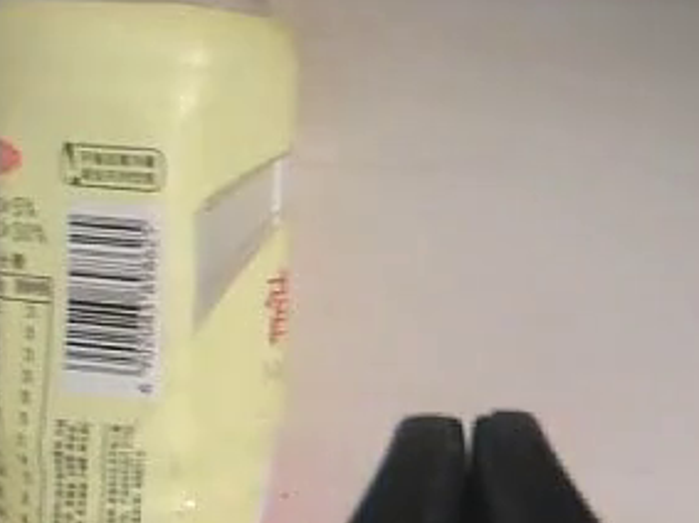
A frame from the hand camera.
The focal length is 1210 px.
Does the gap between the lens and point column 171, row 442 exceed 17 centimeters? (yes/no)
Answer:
Yes.
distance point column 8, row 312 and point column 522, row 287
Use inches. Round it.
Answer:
4 inches.
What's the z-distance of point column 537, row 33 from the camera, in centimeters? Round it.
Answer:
27 centimeters.
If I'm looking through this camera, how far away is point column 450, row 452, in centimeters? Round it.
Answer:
11 centimeters.
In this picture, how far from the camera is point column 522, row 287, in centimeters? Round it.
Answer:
28 centimeters.
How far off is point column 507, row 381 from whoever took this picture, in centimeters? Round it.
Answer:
29 centimeters.
